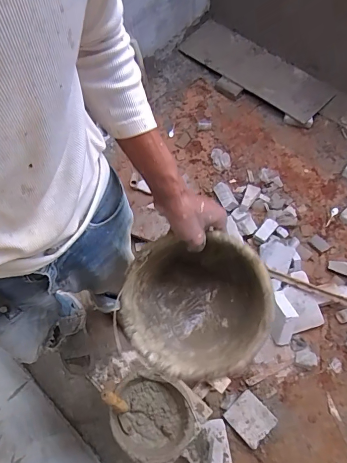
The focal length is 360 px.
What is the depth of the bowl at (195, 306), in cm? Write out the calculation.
Endpoints: (120, 306), (273, 306)
Actual size ~ 27.6 cm
Size in pixels = 273 - 120 = 153 px
Distance = focal length * actual size / size in pixels = 360 * 27.6 / 153 = 64.9 cm
